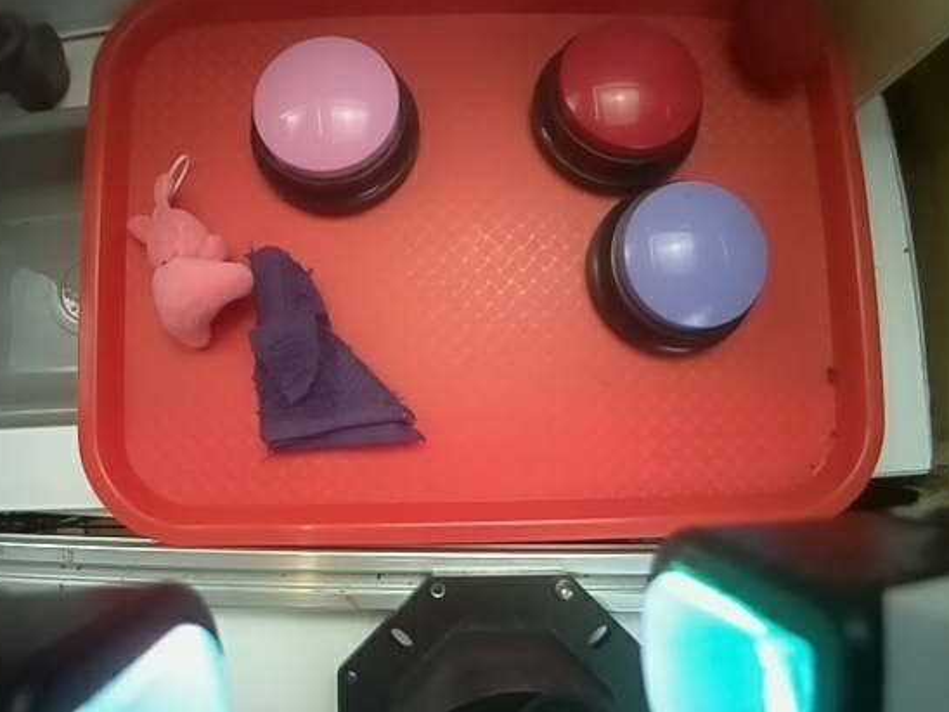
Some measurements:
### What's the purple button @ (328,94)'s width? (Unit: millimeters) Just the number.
71

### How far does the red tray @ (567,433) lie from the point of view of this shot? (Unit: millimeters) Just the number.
290

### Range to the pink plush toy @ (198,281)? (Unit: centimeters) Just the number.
25.5

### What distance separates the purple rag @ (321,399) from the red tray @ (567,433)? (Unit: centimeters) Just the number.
12.4

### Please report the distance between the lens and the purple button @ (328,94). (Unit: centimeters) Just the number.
26.4

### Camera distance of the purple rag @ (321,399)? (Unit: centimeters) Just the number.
27.7

